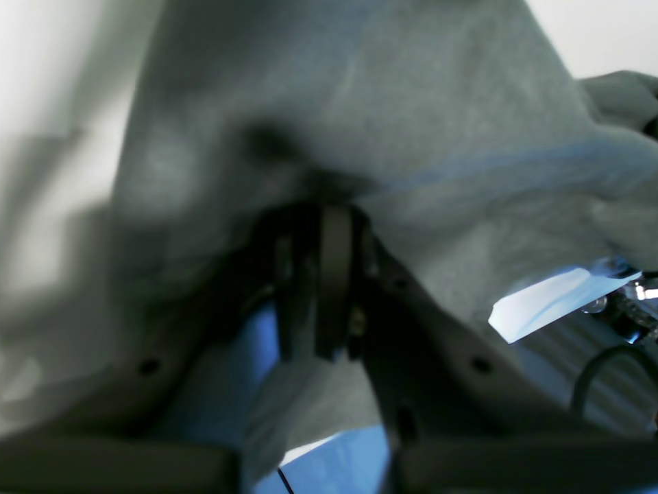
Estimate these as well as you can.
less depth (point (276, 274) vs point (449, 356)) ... point (449, 356)
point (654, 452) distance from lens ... 4 cm
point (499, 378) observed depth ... 6 cm
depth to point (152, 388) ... 6 cm
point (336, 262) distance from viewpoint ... 9 cm
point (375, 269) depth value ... 9 cm
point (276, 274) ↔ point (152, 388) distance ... 4 cm
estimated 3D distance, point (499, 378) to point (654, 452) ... 2 cm
